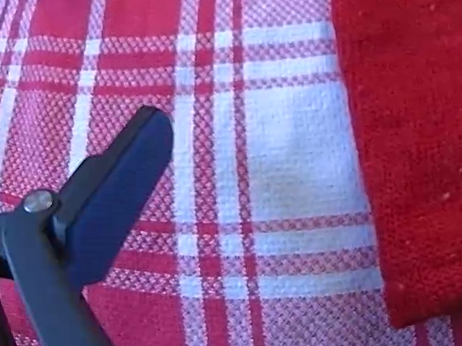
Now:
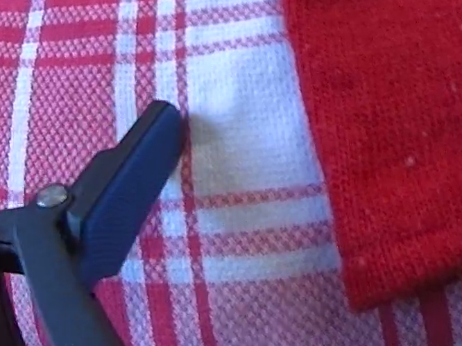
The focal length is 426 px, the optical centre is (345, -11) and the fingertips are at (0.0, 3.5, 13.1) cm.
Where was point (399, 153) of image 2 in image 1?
[438, 188]
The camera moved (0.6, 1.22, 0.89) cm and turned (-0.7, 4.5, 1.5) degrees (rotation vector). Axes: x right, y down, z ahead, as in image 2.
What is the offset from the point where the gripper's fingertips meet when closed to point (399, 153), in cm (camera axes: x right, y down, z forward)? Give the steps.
Match in image 1: (438, 188)
Lens distortion: too large to triangulate
Depth: about 10.1 cm
Right of the camera: about 1.4 cm
Down from the camera: about 4.1 cm
From the fingertips = (right, down, depth) - fingertips = (1.4, 4.1, 10.1) - (0.0, 3.5, 13.1) = (1.4, 0.6, -3.0) cm
If I closed now, would that point be between the fingertips? maybe
